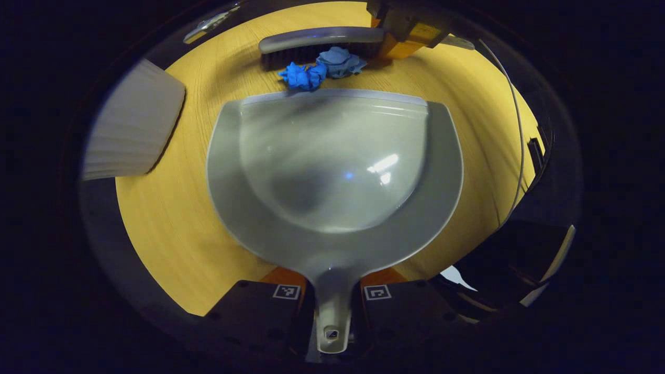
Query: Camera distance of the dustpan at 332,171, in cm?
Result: 13.5 cm.
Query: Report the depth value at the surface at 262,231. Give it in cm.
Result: 11.6 cm.
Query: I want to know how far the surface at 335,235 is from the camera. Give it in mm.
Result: 132 mm.
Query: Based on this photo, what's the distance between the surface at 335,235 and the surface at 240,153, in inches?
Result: 4.5 in.
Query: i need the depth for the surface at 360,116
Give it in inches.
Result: 5.1 in.
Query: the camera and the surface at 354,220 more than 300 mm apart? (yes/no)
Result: No.
